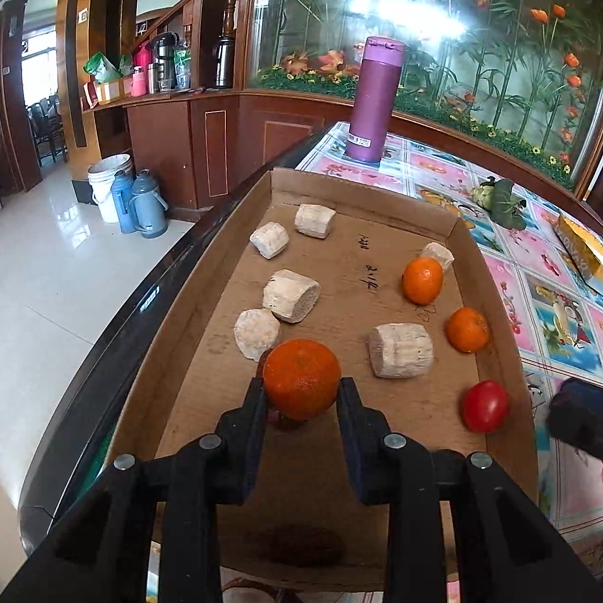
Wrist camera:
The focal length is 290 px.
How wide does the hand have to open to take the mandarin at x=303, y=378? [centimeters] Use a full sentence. A grasp on the mandarin at x=303, y=378 requires a jaw opening of about 3.2 cm.
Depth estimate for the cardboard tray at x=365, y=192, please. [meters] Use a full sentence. The estimated depth of the cardboard tray at x=365, y=192 from the camera is 0.265 m.
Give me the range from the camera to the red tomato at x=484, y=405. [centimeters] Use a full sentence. Measured from the camera, the red tomato at x=484, y=405 is 13.6 cm away.
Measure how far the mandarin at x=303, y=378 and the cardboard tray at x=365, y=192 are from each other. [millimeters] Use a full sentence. The Euclidean distance from the mandarin at x=303, y=378 to the cardboard tray at x=365, y=192 measures 220 mm.
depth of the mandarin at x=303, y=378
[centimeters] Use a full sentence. From the viewpoint of this photo, the mandarin at x=303, y=378 is 10.9 cm away.
